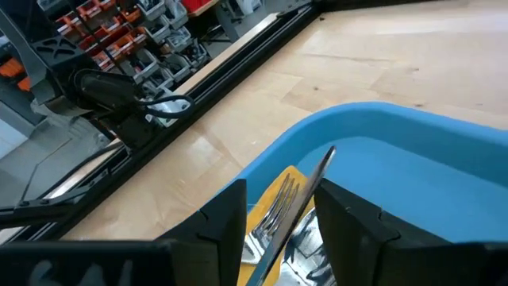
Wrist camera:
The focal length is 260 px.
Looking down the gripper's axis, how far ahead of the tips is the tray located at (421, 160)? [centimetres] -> Roughly 6.1 centimetres ahead of the tips.
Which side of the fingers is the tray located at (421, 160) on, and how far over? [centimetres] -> Around 10.0 centimetres right.
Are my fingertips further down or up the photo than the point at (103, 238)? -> The fingertips are further up in the photo.
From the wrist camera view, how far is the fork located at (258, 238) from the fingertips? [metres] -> Approximately 0.082 metres.
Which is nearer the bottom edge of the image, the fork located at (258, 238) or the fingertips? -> The fork located at (258, 238) is closer to the bottom edge than the fingertips.
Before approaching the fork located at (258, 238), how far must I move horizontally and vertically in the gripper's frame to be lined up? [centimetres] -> Move the gripper 0.9 centimetres left and 6.7 centimetres down.
